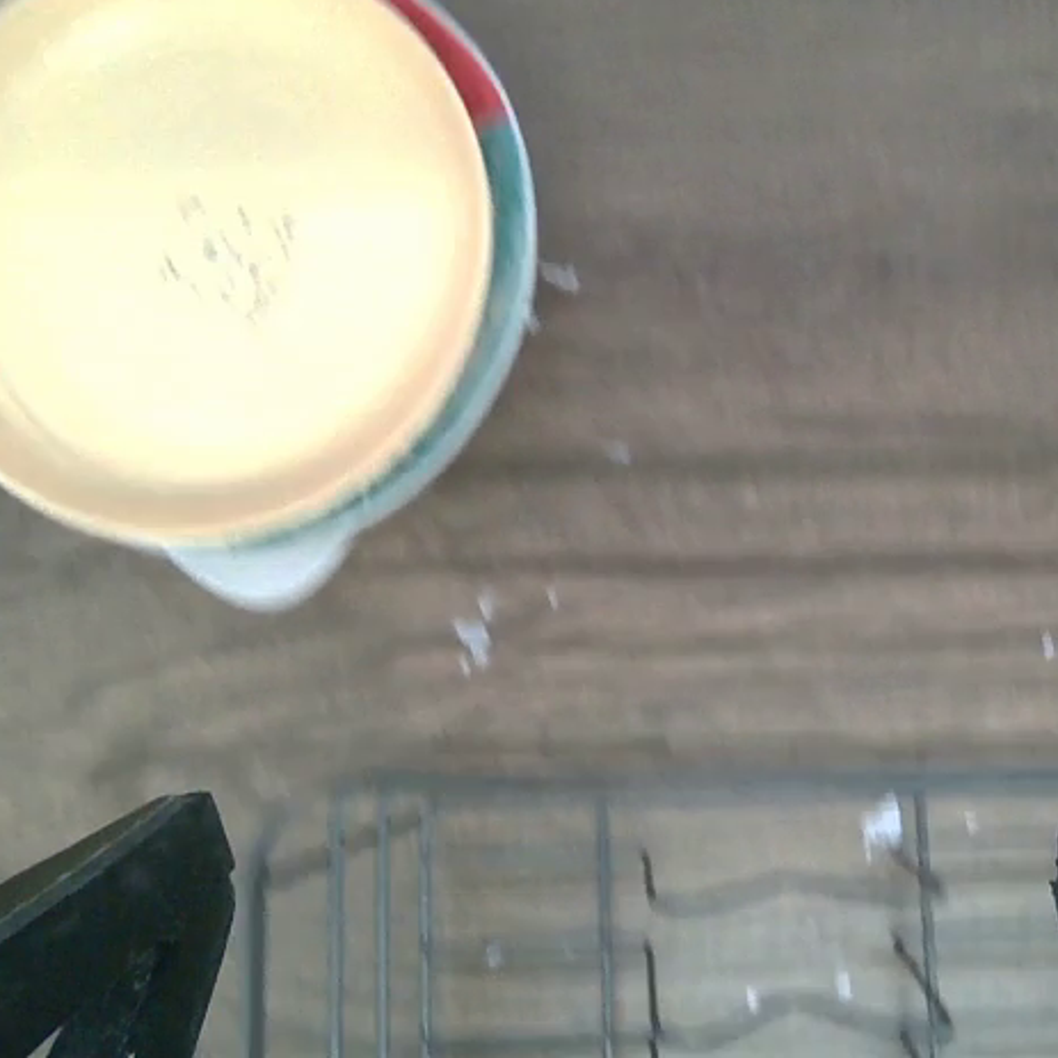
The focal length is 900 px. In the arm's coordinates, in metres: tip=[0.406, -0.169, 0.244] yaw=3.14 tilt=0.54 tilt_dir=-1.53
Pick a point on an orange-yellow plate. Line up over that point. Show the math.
Orange-yellow plate: pixel (195, 195)
Going straight down, the gripper lands at: (659, 677)
Gap right in the picture ≈ -0.159 m
Gap up in the picture ≈ 0.171 m
Picture right, in the arm's axes = (cos(yaw), sin(yaw)) = (cos(3.14), sin(3.14)) = (-1.000, 0.002)
Picture up, in the arm's axes = (-sin(yaw), cos(yaw)) = (-0.002, -1.000)
Move = gap right * picture right + gap up * picture up = -0.159 * (-1.000, 0.002) + 0.171 * (-0.002, -1.000) = (0.159, -0.171) m
New position = tip + move = (0.406, -0.169) + (0.159, -0.171) = (0.565, -0.340) m
Distance to move = sqrt(0.159^2 + (-0.171)^2) = 0.233 m
Lined up already (within 0.02 m)? 0.233 >= 0.02, so no
